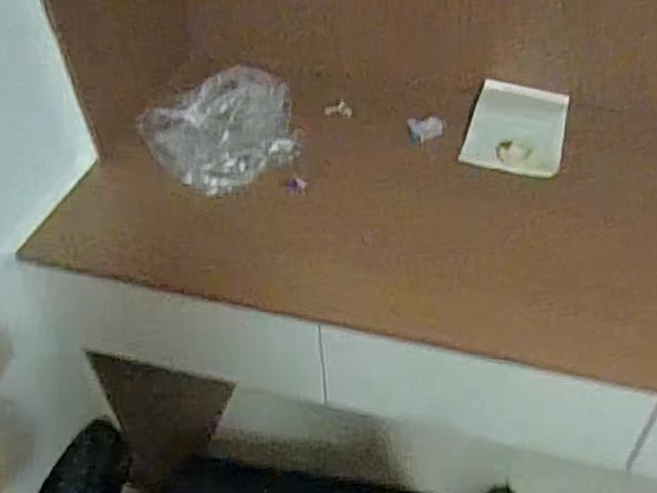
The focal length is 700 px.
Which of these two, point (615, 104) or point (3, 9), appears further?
point (615, 104)

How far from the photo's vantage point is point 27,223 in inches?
35.91

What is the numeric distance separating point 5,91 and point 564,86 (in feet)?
2.490

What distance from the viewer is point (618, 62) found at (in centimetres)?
102.2

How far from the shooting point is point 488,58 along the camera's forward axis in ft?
3.559

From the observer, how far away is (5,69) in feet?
2.814

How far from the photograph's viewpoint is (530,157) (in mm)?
942

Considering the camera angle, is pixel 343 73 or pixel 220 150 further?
pixel 343 73

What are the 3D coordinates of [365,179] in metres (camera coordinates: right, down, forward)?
(0.053, -0.094, 0.978)

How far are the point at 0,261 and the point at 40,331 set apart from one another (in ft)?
0.372

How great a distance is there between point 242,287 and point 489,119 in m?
0.429

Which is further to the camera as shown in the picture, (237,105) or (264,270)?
(237,105)

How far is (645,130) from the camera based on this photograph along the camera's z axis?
3.320 ft

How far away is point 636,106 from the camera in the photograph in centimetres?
103.6

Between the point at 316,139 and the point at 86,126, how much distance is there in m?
0.310

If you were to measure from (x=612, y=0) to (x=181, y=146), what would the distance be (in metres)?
0.658

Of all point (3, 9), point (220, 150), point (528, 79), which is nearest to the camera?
point (3, 9)

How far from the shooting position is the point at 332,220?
37.05 inches

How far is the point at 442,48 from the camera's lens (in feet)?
3.608

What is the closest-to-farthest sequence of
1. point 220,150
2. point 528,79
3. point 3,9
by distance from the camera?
point 3,9
point 220,150
point 528,79

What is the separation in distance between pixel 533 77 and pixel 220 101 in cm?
47.5

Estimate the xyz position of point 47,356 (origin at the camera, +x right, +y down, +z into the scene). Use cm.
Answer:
(-37.0, 14.6, 95.5)

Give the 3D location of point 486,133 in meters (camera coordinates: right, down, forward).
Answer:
(0.223, -0.161, 0.983)
